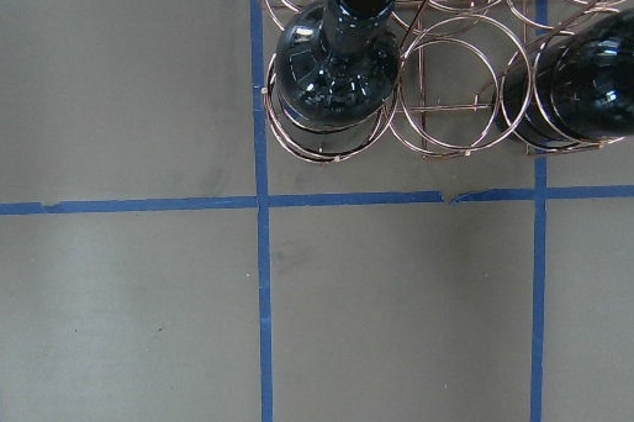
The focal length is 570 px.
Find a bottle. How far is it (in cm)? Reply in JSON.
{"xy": [338, 58], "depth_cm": 28.7}
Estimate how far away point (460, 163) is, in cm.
48.4
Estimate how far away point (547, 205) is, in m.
0.487
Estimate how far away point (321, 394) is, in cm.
50.5
